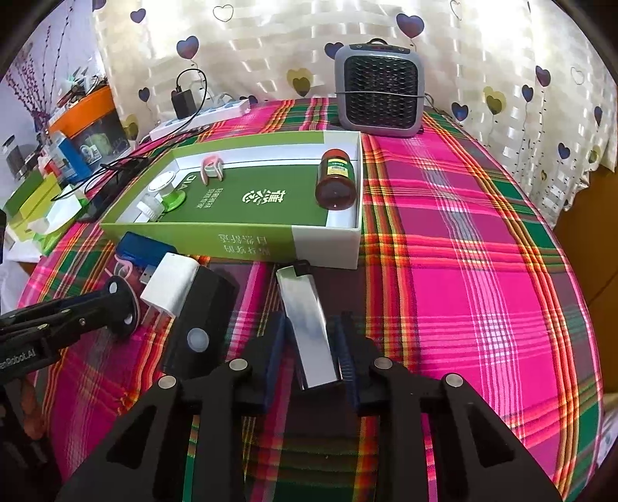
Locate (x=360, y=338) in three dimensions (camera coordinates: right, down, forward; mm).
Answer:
(23, 34, 96)

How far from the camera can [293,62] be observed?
39.5cm

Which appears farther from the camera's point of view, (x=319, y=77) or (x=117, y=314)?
(x=319, y=77)

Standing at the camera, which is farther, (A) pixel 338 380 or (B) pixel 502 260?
(B) pixel 502 260

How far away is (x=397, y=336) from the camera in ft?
0.388

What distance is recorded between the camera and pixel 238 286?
5.92 inches

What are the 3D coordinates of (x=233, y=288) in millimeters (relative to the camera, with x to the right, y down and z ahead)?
(-46, 18, 144)

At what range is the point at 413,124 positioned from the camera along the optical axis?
0.830ft

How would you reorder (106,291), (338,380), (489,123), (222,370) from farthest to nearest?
(489,123) → (106,291) → (338,380) → (222,370)

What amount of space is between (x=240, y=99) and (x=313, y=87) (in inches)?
7.23

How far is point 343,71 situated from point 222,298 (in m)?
0.288

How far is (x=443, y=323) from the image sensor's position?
11.9cm

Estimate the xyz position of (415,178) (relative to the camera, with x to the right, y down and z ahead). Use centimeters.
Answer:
(10.7, -7.9, 20.8)

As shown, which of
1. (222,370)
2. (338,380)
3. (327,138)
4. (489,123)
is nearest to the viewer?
(222,370)

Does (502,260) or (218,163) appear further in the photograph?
(218,163)

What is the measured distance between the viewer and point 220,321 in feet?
0.414

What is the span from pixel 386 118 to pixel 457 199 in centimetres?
14.9

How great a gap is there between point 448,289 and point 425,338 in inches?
1.52

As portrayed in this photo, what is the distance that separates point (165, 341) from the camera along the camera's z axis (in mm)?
127

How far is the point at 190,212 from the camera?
0.206 m

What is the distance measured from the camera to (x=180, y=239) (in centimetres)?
15.6

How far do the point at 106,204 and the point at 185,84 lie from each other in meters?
0.401

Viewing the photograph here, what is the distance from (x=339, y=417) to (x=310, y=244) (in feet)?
0.310
